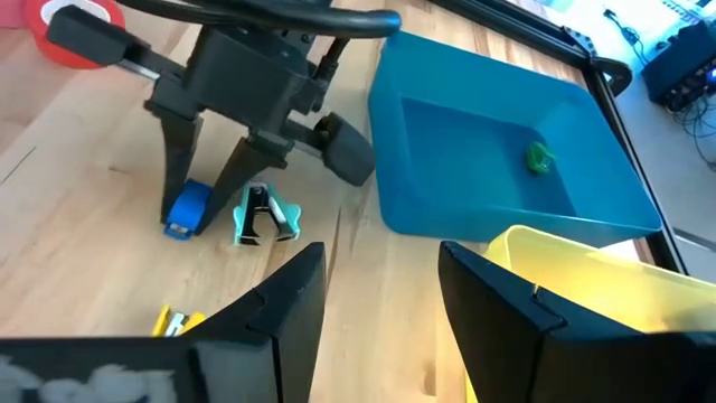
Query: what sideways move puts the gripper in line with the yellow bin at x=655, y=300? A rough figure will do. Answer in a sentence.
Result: The left/right displacement of the yellow bin relative to the tool tip is 0.27 m to the right.
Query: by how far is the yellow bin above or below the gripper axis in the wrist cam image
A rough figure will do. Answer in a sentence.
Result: In the end effector frame, the vertical misalignment between the approach axis and the yellow bin is 0.15 m down.
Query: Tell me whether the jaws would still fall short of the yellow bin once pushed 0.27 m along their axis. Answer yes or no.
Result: No
